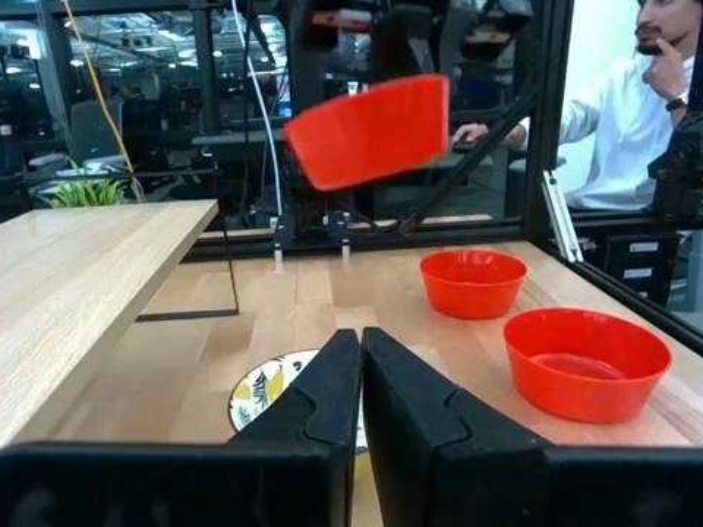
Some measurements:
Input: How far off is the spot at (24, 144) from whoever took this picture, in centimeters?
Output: It's 288.0 centimeters away.
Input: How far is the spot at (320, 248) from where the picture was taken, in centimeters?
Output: Depth: 77.0 centimeters.
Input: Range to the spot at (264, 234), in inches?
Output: Looks like 33.0 inches.
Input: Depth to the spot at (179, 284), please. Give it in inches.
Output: It's 26.5 inches away.
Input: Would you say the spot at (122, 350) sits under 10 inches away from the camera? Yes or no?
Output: no
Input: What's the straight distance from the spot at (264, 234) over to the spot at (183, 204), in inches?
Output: I'd say 14.4 inches.
